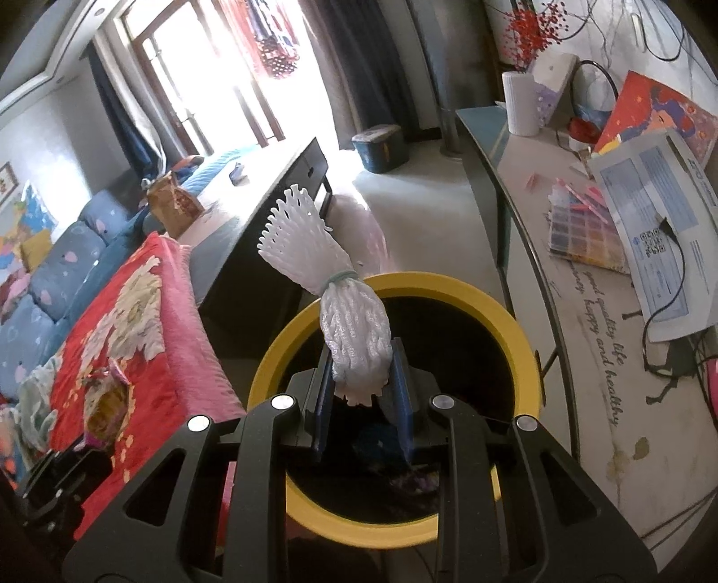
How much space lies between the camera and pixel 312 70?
2074 millimetres

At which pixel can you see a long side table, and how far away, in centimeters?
(584,278), 29.2 centimeters

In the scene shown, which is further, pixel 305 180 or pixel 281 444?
pixel 305 180

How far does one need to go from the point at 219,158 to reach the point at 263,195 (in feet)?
4.068

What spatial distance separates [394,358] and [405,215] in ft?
4.046

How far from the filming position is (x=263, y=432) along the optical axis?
0.064 m

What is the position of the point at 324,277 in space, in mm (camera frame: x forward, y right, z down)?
(150, -19, -5)

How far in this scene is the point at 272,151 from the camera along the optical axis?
1337 mm

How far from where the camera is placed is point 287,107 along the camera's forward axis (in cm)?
215.1

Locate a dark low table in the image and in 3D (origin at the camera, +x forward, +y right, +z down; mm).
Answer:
[269, 197], at (898, -311, -308)

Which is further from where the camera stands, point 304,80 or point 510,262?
point 304,80

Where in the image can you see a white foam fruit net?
(341,309)

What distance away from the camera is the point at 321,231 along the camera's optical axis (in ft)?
0.527

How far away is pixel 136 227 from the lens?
5.548 feet

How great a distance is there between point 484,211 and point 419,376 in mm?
864

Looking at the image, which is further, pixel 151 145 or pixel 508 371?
pixel 151 145

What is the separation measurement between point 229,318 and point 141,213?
6.464 feet

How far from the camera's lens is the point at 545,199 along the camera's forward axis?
0.420 meters

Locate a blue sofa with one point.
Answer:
(54, 269)

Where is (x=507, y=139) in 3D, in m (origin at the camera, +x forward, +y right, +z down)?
(0.624, 0.422, -0.415)

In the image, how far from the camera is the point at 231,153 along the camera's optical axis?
180.1 centimetres
